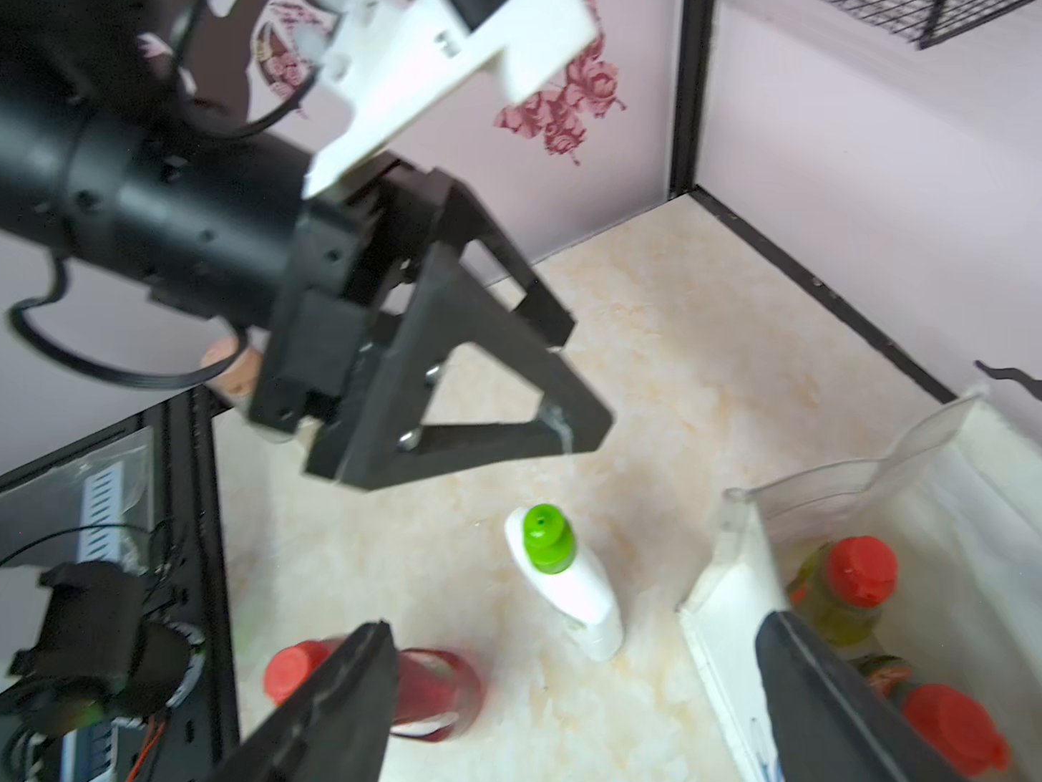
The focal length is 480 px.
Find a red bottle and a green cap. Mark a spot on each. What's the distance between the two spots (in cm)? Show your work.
Red bottle: at (440, 697), depth ~ 31.0 cm
Green cap: at (549, 542), depth ~ 26.0 cm
Offset across the image ~ 13.2 cm
Depth offset = 31.0 - 26.0 = 5.0 cm
Straight-line distance = sqrt(offset across the image**2 + depth offset**2) = sqrt(13.2**2 + 5.0**2) = 14.1 cm
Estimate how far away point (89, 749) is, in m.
0.39
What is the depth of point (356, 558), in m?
0.46
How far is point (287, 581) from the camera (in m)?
0.46
